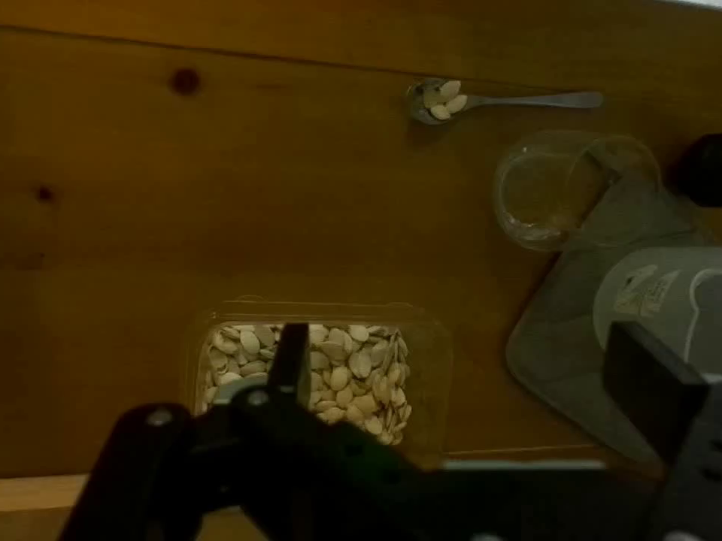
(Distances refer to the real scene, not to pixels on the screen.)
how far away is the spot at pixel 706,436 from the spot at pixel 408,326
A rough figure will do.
35 centimetres.
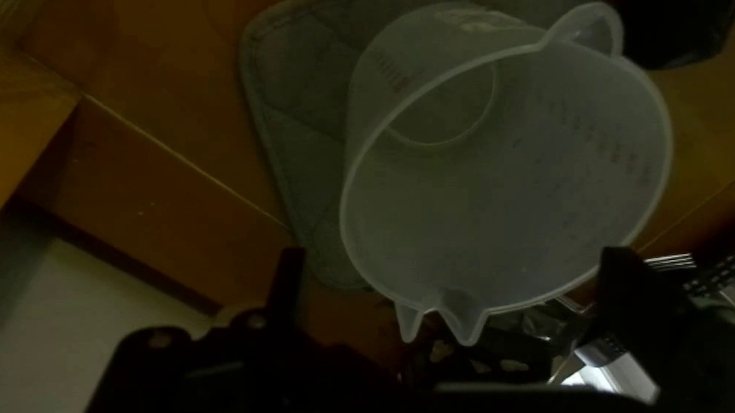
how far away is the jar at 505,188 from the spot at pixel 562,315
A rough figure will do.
15 centimetres.
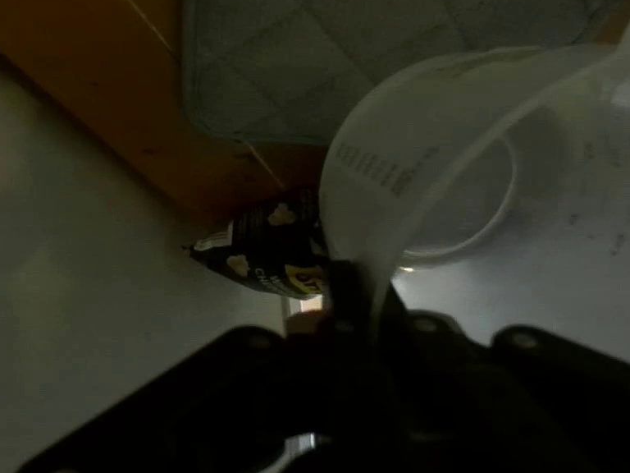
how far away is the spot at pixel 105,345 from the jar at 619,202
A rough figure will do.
32 centimetres.
